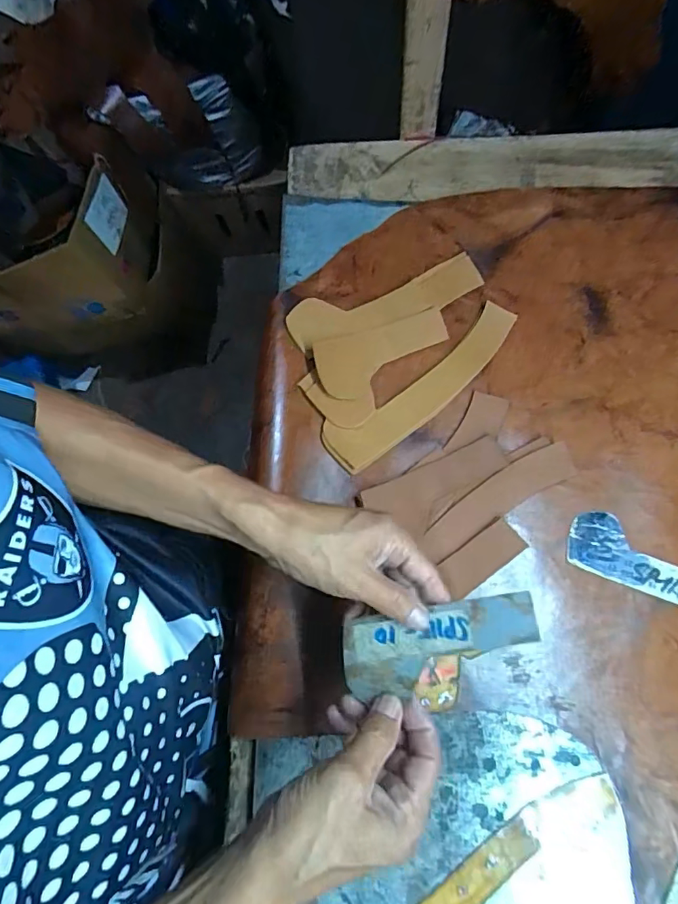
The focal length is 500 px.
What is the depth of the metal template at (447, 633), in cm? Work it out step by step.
Edge pixels: (343, 662), (539, 632)
Physical size ≈ 13.2 cm
Apparent size = sqrt((539 - 343)^2 + (662 - 632)^2) = 198 px
Distance = focal length * physical size / apparent size = 500 * 13.2 / 198 = 33.3 cm
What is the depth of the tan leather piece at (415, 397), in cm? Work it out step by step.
Edge pixels: (331, 455), (516, 319)
Physical size ≈ 21.6 cm
Apparent size = sqrt((516 - 331)^2 + (455 - 319)^2) = 230 px
Distance = focal length * physical size / apparent size = 500 * 21.6 / 230 = 47.0 cm
